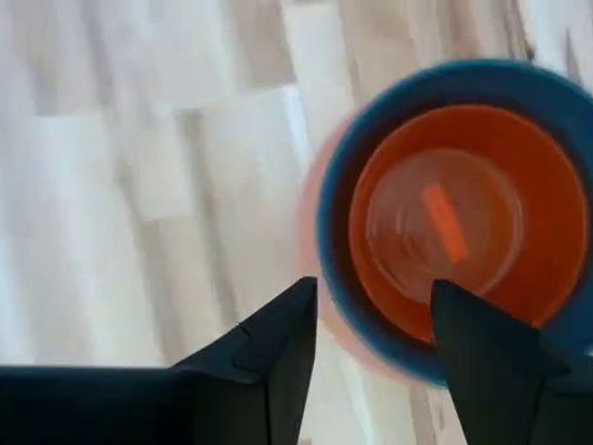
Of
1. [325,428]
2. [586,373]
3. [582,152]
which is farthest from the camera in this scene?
[325,428]

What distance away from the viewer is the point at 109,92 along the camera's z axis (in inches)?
14.62

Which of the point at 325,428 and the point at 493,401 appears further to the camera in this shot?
the point at 325,428

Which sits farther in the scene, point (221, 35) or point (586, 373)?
point (221, 35)

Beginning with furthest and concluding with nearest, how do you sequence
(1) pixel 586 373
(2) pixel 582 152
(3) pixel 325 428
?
(3) pixel 325 428 → (2) pixel 582 152 → (1) pixel 586 373

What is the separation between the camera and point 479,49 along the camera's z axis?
0.335 meters

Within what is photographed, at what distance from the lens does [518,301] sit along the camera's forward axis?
10.92 inches

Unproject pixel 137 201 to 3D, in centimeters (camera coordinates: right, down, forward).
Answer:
(-13.8, -1.8, 36.8)

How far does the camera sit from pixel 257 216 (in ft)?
1.171

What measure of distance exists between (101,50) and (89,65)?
17 millimetres

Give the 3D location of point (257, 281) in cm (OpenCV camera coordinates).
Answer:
(-3.3, 5.1, 35.6)

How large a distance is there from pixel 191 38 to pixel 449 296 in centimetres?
35.1

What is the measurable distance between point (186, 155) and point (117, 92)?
0.269 feet

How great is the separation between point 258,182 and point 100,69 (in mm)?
172

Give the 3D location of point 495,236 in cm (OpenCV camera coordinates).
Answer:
(15.4, 1.1, 29.8)

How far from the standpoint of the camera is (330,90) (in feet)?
1.148

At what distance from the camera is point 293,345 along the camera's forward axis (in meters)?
0.072

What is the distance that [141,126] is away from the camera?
0.368m

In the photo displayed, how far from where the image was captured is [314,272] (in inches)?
13.73

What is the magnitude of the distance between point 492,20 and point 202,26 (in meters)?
0.253

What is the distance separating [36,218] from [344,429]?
324 mm

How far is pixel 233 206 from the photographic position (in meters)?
0.359

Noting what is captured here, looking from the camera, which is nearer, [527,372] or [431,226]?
[527,372]
